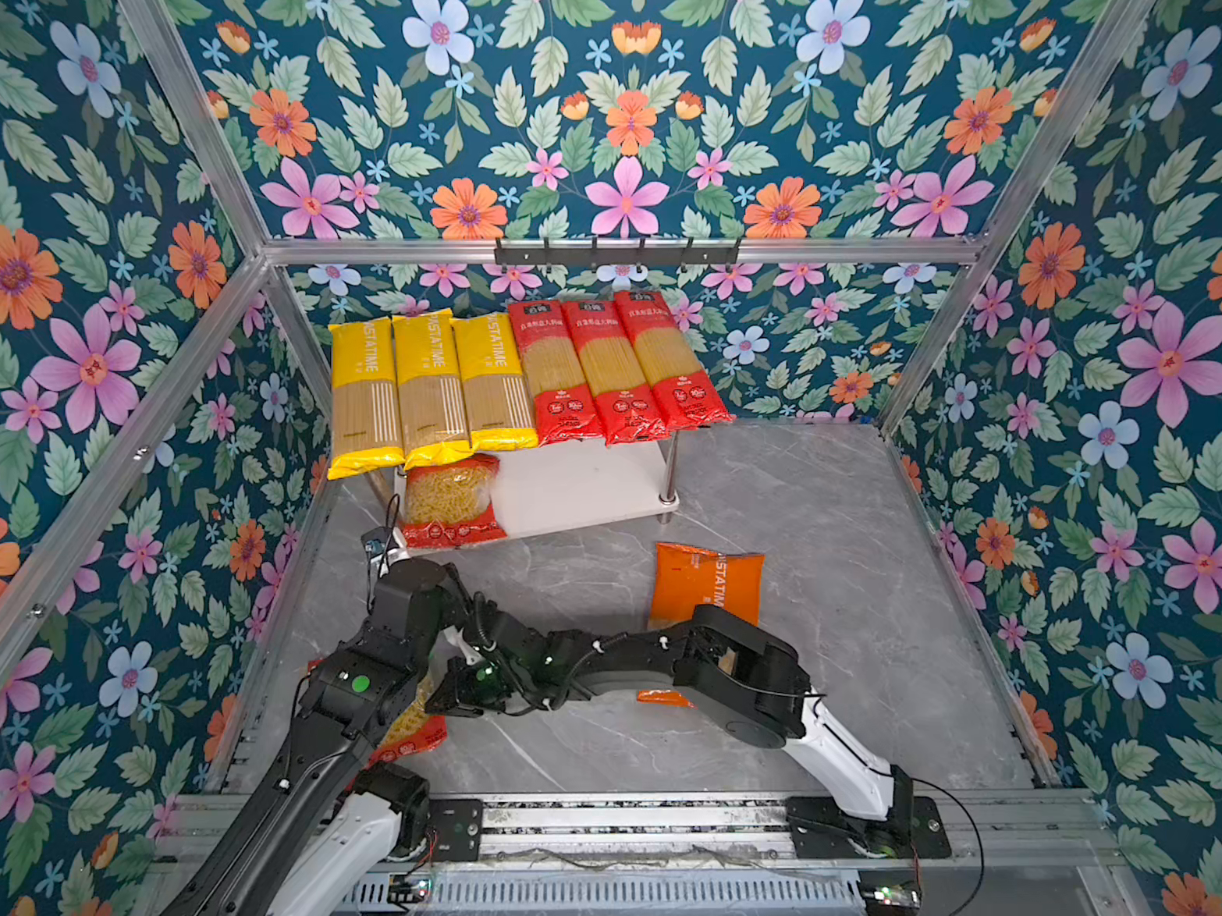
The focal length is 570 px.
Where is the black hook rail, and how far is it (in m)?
(545, 257), 0.936 m
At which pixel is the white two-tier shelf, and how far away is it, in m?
(541, 491), 1.024 m
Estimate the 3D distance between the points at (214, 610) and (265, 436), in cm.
30.6
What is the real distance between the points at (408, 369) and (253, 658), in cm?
57.8
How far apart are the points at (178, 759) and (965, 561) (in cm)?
130.3
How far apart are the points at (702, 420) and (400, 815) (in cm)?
58.4
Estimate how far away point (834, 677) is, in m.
0.89
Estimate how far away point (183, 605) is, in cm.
81.4
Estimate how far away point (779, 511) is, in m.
1.09
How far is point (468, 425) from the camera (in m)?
0.72
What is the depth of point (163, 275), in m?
0.77
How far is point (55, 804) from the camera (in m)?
0.62
